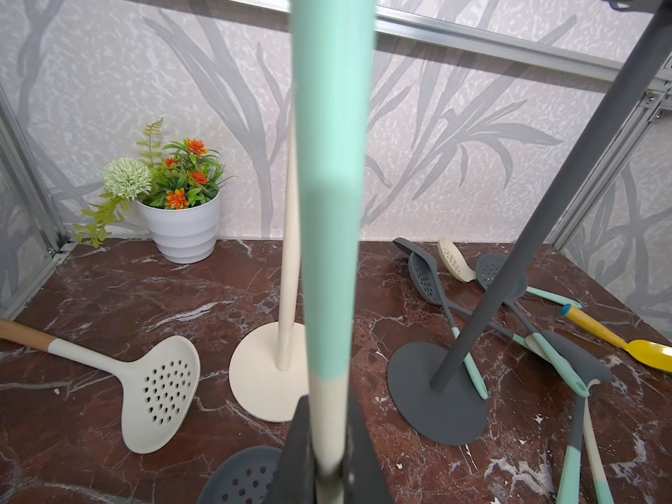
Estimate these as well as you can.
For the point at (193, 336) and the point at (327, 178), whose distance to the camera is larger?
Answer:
The point at (193, 336)
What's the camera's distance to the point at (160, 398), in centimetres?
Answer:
32.6 cm
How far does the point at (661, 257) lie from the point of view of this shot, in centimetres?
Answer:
61.5 cm
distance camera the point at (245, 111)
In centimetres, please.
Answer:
49.6 cm
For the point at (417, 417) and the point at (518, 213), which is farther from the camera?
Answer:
The point at (518, 213)
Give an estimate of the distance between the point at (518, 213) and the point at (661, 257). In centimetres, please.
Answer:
28.3 cm
